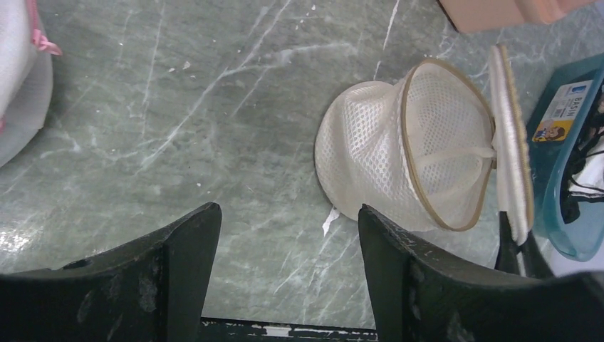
Would a move to the left bring the gripper in line with the laundry bag near x=25, y=65?
Answer:
Yep.
how far forward along the gripper's pointing direction is the laundry bag near x=25, y=65 relative to the finger tips
(in millimetres) Digits only.
Answer:
59
